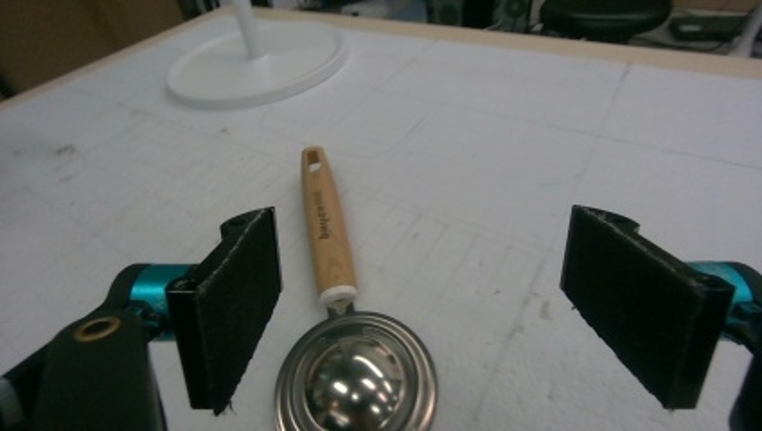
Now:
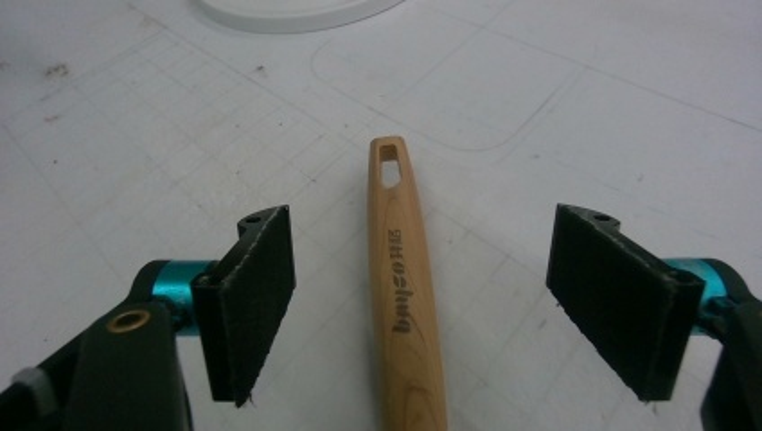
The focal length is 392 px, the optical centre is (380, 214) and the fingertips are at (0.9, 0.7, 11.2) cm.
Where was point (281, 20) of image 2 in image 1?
[237, 99]
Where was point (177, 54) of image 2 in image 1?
[160, 129]
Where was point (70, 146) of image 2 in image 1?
[83, 192]
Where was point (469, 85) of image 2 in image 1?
[368, 122]
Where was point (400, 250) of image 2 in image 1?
[321, 202]
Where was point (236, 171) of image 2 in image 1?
[212, 189]
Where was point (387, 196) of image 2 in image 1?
[312, 175]
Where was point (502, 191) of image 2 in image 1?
[390, 174]
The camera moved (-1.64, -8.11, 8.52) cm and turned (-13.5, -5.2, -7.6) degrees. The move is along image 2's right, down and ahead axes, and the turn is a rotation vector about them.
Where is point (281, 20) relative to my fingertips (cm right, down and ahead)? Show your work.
Match in image 1: (237, 99)
Lens distortion: small
Corrected for the turn = (237, 99) rotated by (13.5, 5.2, 7.6) degrees = (287, -24)
Shift in y = -24 - 20 = -44 px
Pixels from centre = -24 - 214 = -238 px
Depth = (focal length * move down - pixels from centre * move ahead) / shift = (392 * (-8.11) - (-238) * 8.52) / (-44) = (-3179.12 - (-2027.76)) / (-44) = -1151.36 / (-44) = 26.2 cm
Right of the camera: about -6.7 cm
Down from the camera: about -13.2 cm
From the fingertips = (right, down, depth) - fingertips = (-6.7, -13.2, 26.2) - (0.9, 0.7, 11.2) = (-7.6, -13.9, 15.0) cm
Between the fingers? no
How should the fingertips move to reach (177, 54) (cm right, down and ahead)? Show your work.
Match in image 1: (160, 129)
Lens distortion: small
Corrected for the turn = (160, 129) rotated by (13.5, 5.2, 7.6) degrees = (207, 3)
Shift in y = 3 - 54 = -51 px
Pixels from centre = 3 - 214 = -211 px
Depth = (focal length * move down - pixels from centre * move ahead) / shift = (392 * (-8.11) - (-211) * 8.52) / (-51) = (-3179.12 - (-1797.72)) / (-51) = -1381.4 / (-51) = 27.1 cm
Right of the camera: about -14.2 cm
Down from the camera: about -11.2 cm
From the fingertips = (right, down, depth) - fingertips = (-14.2, -11.2, 27.1) - (0.9, 0.7, 11.2) = (-15.1, -11.9, 15.9) cm
Between the fingers? no
